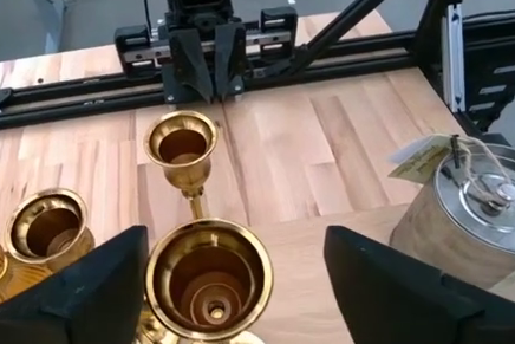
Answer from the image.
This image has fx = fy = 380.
Measured left/right from the fingertips, the squat silver holder seen at (486, 219) sits 14.9 cm to the right.
In camera coordinates, the squat silver holder seen at (486, 219) has a depth of 21.5 cm.
